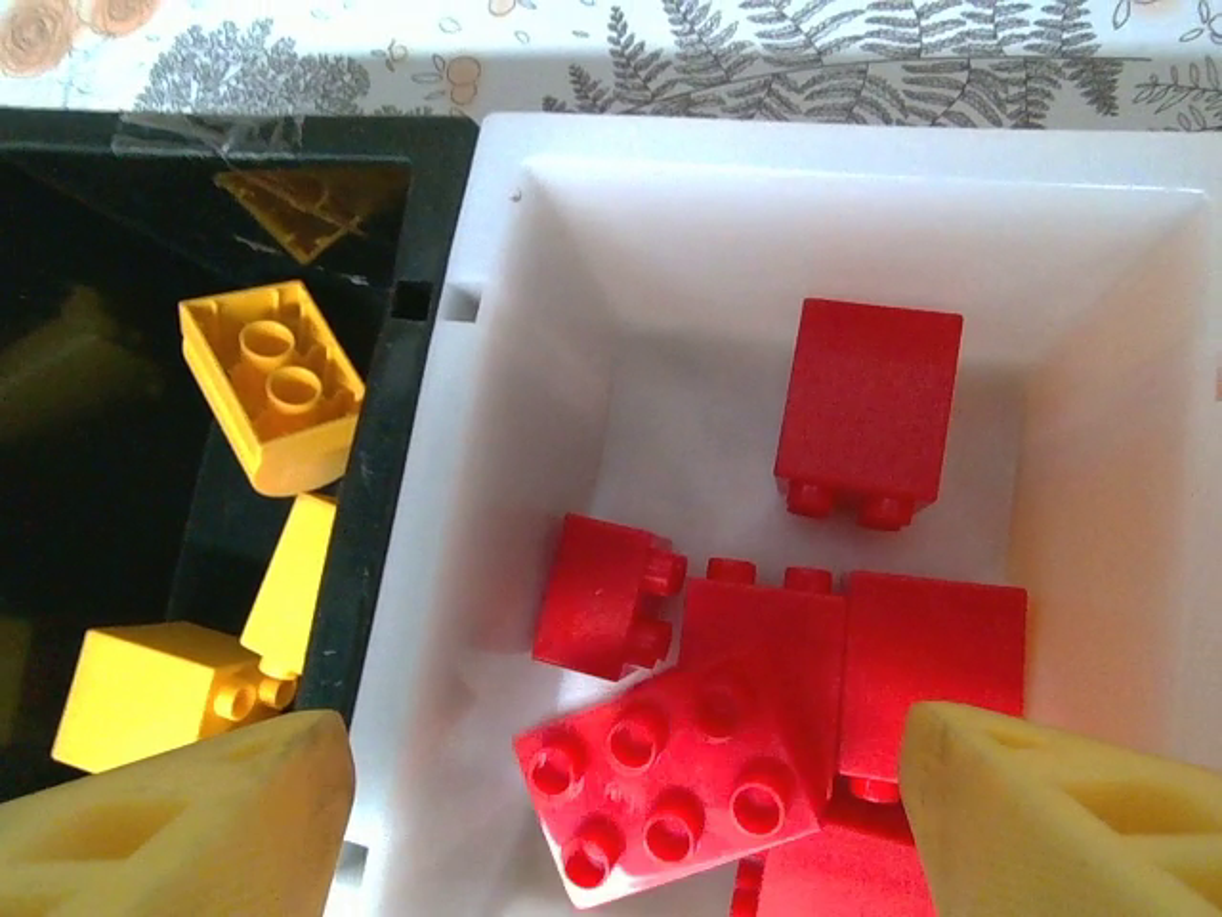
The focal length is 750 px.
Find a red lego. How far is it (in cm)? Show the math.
Location: (871, 381)
Edge pixels: (852, 507), (882, 309)
Size in pixels = sqrt((882 - 852)^2 + (507 - 309)^2) = 200 px
Actual size: about 4.1 cm
Depth = focal length * actual size / size in pixels = 750 * 4.1 / 200 = 15.4 cm
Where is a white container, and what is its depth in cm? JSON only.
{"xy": [638, 258], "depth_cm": 15.0}
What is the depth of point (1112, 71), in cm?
18.2
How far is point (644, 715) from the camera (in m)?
0.14
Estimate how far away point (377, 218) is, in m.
0.16
